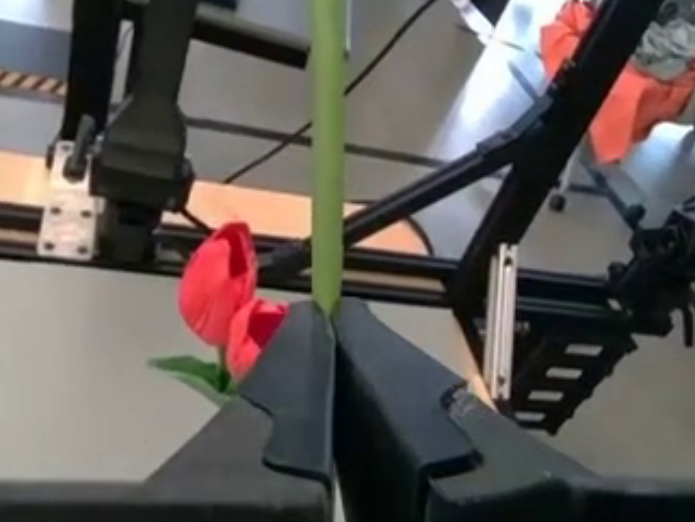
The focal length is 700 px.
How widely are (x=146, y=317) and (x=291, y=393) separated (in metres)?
0.56

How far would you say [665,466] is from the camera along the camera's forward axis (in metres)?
1.97

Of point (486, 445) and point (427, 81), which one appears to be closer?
point (486, 445)

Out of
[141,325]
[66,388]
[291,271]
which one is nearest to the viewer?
[66,388]

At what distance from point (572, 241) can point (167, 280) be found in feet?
7.46

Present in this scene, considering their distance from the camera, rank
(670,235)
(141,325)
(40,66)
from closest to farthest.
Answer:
(141,325), (670,235), (40,66)

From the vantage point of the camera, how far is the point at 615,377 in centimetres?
217.9

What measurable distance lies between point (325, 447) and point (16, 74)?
8.414ft

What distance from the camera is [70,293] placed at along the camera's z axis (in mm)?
602

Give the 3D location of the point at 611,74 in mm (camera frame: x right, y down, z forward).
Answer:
(220, -158, 613)

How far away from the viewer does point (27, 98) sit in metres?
2.18

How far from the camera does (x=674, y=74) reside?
254.0 centimetres

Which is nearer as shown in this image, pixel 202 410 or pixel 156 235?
pixel 202 410

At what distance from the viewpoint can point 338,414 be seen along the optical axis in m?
0.09

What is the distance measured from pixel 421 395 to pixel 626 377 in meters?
2.29

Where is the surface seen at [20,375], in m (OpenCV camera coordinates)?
(-0.256, 0.091, 0.528)

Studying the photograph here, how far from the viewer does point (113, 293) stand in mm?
619

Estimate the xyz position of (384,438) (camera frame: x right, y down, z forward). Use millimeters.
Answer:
(4, 18, 75)

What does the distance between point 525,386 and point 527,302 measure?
0.12 meters

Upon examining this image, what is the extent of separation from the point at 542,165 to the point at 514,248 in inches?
3.76

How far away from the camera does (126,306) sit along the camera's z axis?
614 mm

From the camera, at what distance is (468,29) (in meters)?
4.05
